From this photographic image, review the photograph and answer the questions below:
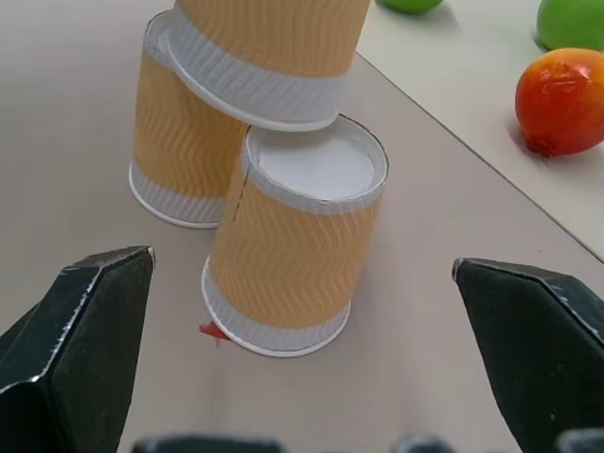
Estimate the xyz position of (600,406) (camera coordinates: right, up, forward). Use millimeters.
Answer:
(38, -23, 65)

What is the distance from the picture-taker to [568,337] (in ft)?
0.233

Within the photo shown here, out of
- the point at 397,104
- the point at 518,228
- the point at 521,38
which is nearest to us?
the point at 518,228

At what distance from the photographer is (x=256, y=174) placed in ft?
0.565

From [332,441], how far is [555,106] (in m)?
0.265

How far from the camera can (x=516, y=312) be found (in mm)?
83

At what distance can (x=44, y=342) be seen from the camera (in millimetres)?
59

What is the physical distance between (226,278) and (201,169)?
0.182 ft

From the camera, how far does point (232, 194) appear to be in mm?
192

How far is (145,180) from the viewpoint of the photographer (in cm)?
24.6

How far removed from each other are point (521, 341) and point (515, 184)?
0.290 m

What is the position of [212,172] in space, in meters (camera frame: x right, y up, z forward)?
(-0.042, 0.026, 0.232)

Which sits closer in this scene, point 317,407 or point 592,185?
point 317,407

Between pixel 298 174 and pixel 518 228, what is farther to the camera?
pixel 518 228

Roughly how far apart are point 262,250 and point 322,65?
70mm

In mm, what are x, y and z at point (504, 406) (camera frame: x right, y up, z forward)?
(35, -31, 86)

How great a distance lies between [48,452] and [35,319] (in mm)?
17

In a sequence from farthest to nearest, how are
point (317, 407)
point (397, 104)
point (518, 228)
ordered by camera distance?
point (397, 104) → point (518, 228) → point (317, 407)

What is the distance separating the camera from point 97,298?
69 mm

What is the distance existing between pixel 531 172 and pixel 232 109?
0.852 feet

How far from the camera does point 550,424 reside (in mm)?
73

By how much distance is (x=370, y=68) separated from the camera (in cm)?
41.8

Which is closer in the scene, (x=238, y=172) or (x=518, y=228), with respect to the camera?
(x=238, y=172)
